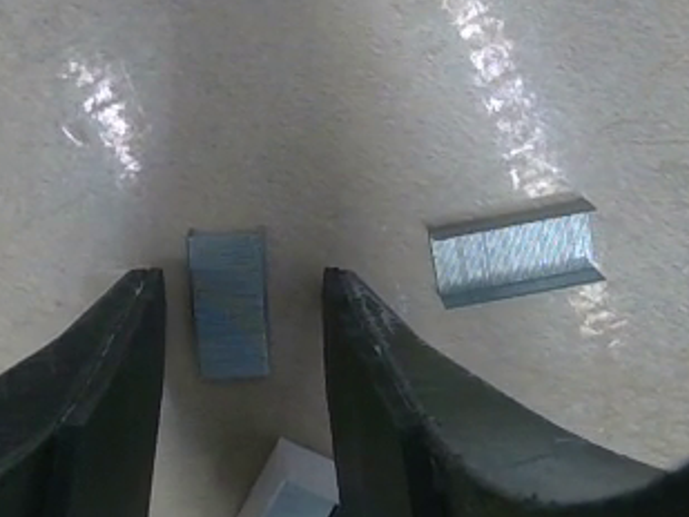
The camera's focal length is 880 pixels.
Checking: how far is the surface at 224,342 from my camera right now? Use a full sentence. From where the picture was taken, the surface at 224,342 is about 15 cm away.
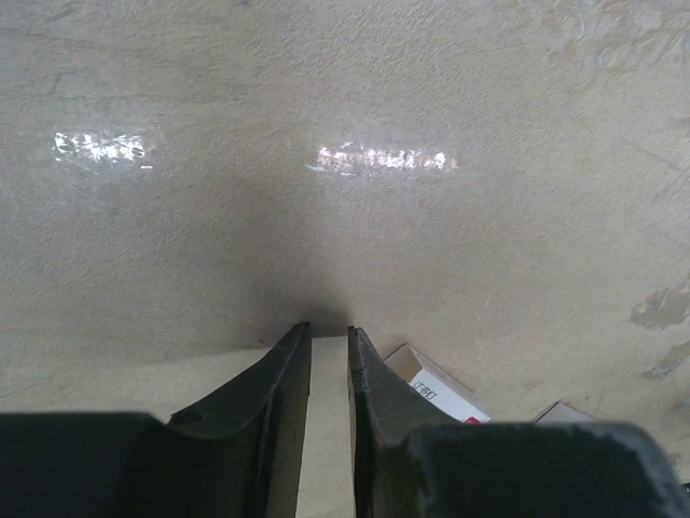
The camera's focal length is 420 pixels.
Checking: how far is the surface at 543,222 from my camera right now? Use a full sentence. From where the picture was taken, the surface at 543,222 is about 15 cm away.
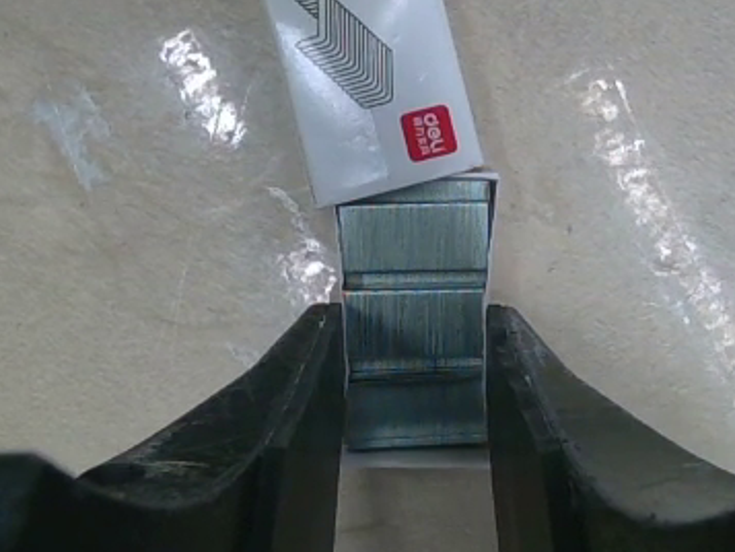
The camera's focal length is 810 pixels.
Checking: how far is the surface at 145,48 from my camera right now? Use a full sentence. From where the picture was taken, the surface at 145,48 is about 16 cm away.
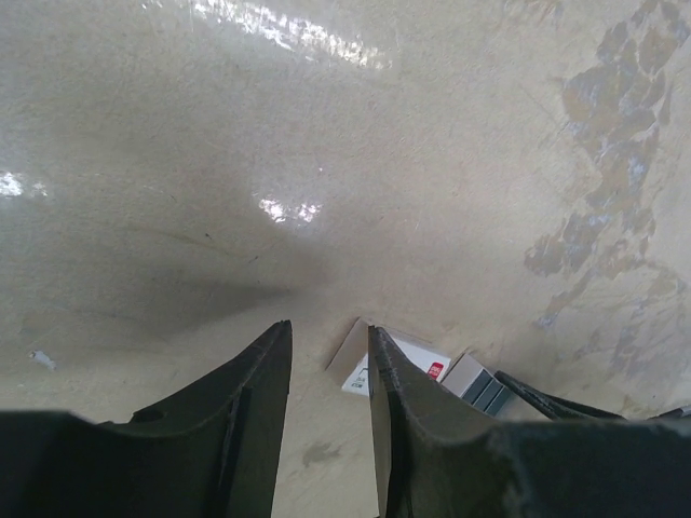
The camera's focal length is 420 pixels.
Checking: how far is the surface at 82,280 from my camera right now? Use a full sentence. From where the picture was taken, the surface at 82,280 is about 13 cm away.
